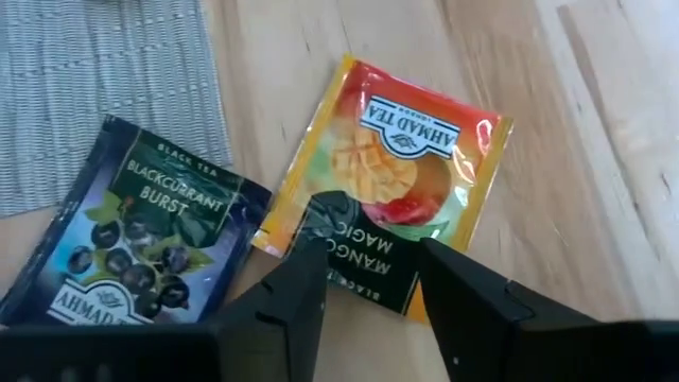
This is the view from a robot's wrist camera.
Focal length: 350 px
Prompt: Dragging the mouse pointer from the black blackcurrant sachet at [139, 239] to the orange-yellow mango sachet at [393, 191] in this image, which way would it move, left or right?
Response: right

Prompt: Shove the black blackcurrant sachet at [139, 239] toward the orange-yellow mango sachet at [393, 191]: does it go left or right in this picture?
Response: right

